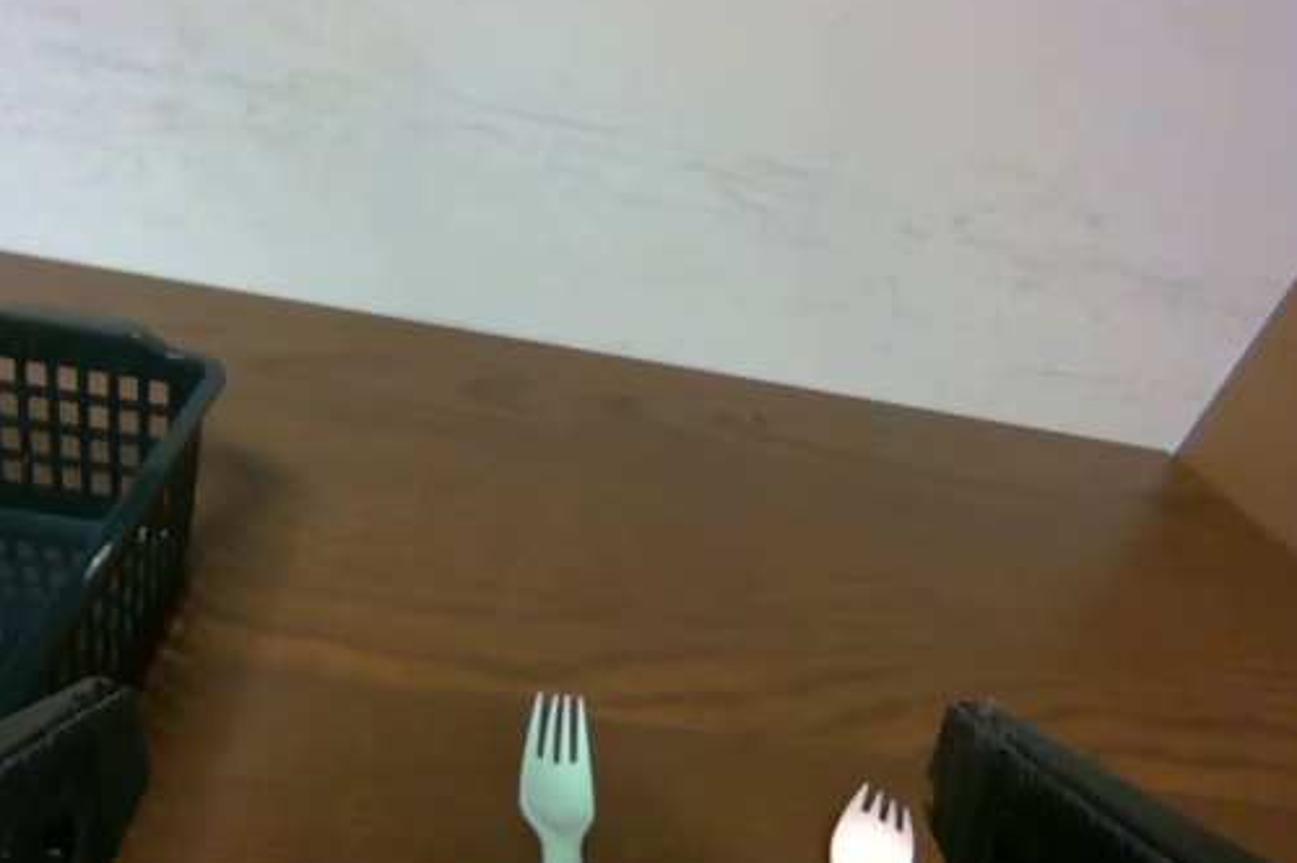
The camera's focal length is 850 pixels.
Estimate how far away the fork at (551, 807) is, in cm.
29.5
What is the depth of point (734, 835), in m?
0.289
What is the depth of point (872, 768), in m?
0.326
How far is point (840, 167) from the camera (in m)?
0.551
